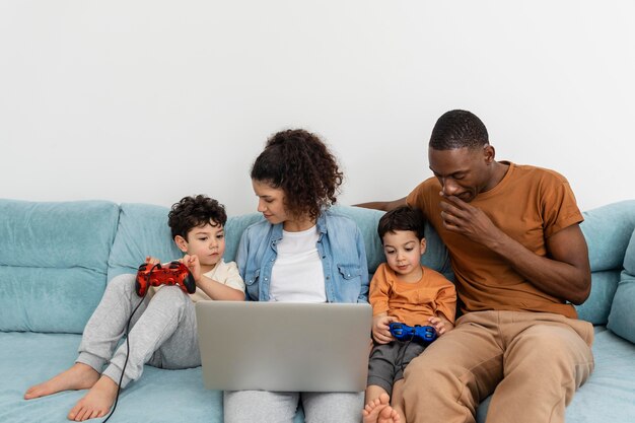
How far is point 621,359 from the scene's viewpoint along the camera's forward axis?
1.87 metres

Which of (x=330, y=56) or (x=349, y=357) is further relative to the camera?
(x=330, y=56)

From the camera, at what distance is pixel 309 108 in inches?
95.3

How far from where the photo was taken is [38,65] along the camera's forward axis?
8.09ft

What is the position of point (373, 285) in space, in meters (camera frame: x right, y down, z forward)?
(0.18, 0.24, 1.98)

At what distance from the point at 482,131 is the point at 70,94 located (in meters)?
1.64

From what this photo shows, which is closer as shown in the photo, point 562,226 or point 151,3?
point 562,226

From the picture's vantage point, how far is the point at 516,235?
1819 millimetres

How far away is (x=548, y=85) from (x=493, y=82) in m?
0.22

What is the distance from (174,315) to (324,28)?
49.7 inches

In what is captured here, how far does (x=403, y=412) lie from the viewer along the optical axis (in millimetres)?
1551

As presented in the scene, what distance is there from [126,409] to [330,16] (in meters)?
1.58

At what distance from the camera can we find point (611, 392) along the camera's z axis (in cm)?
164

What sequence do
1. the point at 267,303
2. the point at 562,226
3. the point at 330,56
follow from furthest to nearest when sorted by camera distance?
the point at 330,56 > the point at 562,226 > the point at 267,303

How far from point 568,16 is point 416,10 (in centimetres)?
59

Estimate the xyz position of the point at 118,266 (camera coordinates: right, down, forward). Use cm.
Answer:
(-71, 19, 218)

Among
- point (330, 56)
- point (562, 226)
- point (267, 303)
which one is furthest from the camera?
point (330, 56)

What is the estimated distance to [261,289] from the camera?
1.96 metres

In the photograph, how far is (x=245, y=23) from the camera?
7.84 feet

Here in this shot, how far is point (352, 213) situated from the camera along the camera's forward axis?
2.17m

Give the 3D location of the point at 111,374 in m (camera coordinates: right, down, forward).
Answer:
(-0.56, 0.44, 1.66)

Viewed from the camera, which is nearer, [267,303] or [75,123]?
[267,303]

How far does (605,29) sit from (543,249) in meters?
1.08
